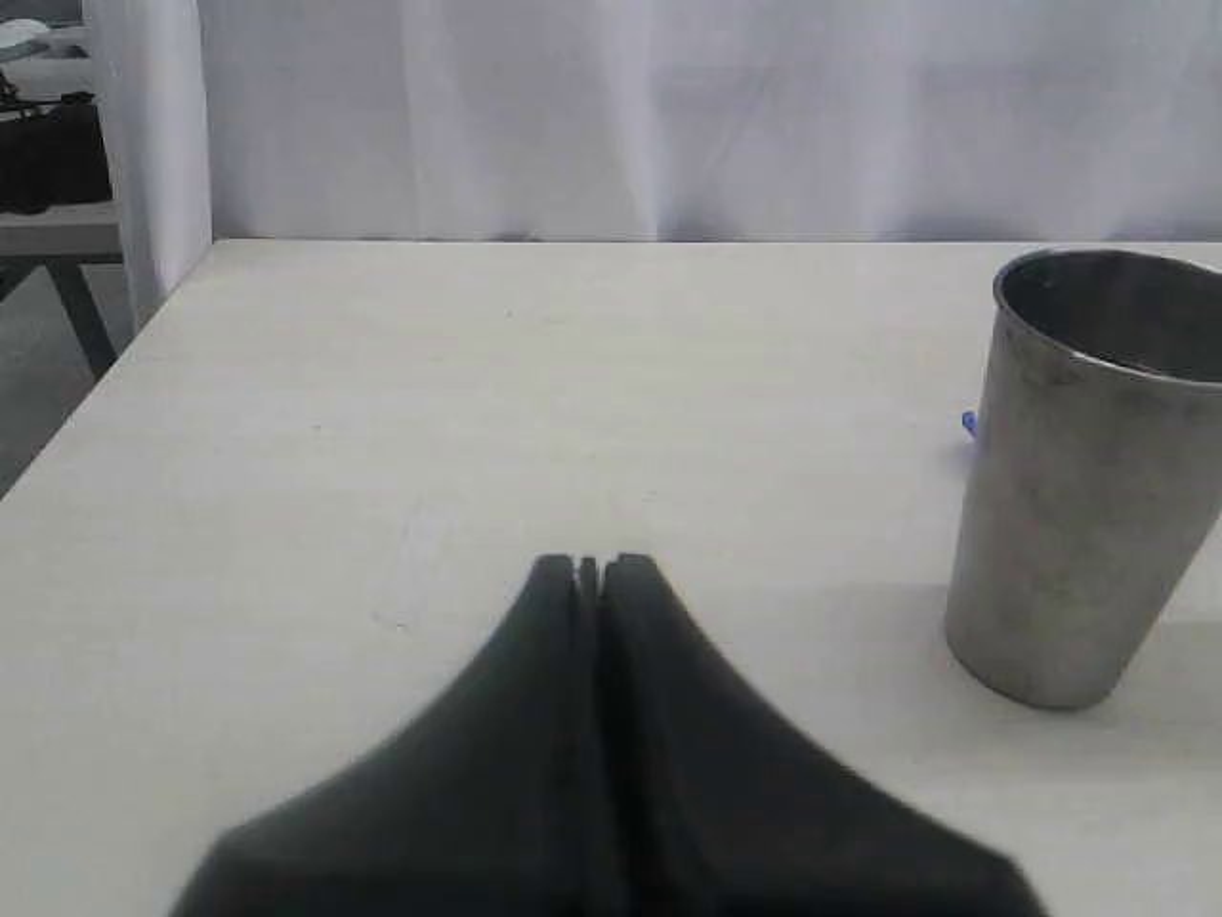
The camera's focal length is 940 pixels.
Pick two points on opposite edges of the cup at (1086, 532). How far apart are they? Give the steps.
True size ≈ 15.8 cm
Edge pixels: (1069, 709), (1114, 249)
Size in the image = √((1114 − 1069)² + (709 − 249)²) = 462 px
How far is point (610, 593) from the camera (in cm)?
10.4
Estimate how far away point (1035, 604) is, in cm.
30.9
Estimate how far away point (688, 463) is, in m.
0.453
